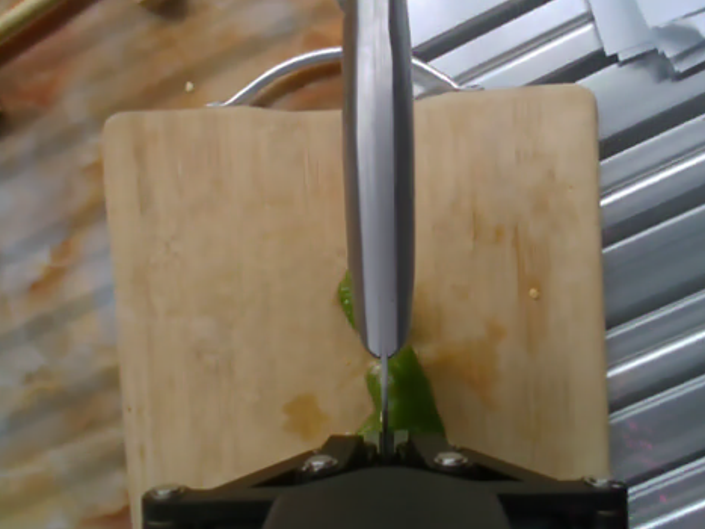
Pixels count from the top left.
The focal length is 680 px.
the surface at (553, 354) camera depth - 32 centimetres
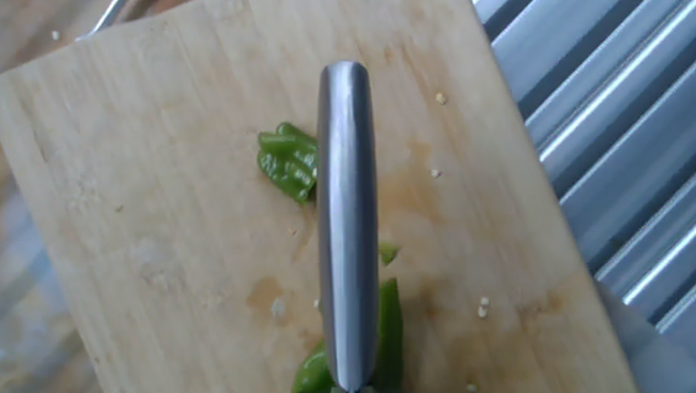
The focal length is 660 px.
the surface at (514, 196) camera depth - 31 centimetres
